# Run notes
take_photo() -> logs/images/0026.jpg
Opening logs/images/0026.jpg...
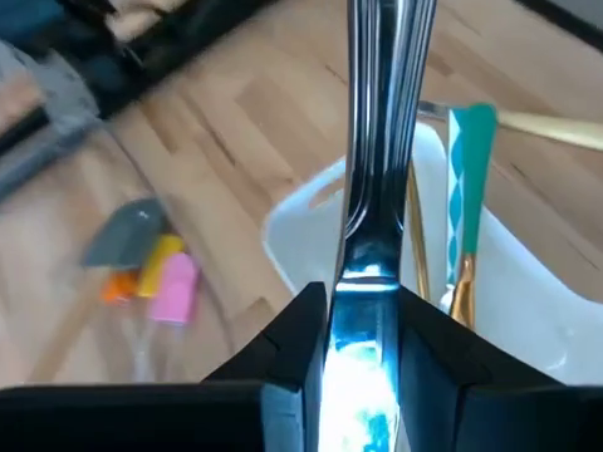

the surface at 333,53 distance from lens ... 43 cm
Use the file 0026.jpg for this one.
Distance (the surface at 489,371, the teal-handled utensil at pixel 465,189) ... 22 cm
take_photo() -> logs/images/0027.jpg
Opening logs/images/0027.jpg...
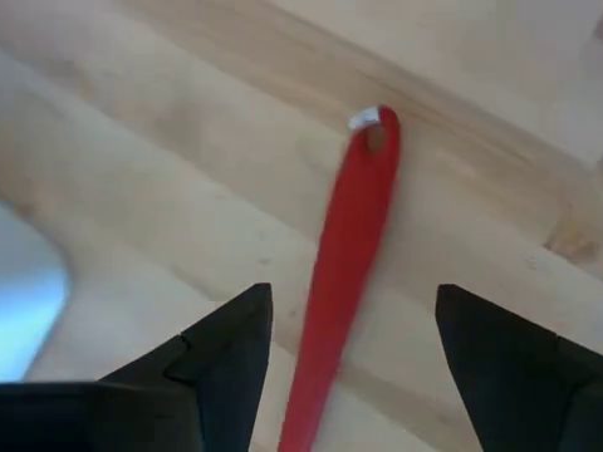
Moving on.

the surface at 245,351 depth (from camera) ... 8 cm
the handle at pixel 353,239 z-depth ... 16 cm
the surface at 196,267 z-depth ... 19 cm
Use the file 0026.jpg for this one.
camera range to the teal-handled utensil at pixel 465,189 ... 26 cm
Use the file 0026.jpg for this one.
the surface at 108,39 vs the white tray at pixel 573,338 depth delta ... 16 cm
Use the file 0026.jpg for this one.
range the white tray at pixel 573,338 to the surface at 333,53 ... 34 cm
